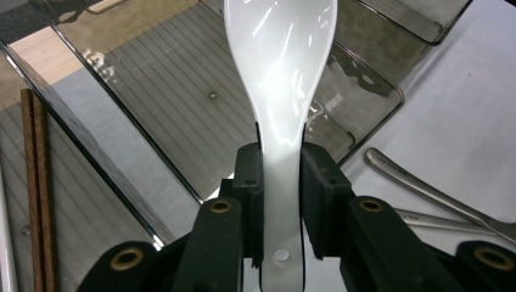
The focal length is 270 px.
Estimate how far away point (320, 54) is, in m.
0.09
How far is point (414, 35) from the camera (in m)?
0.21
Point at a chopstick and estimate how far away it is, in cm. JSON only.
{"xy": [33, 108], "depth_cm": 23.4}
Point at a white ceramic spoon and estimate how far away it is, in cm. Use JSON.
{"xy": [280, 31], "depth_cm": 8.5}
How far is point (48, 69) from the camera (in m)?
0.26
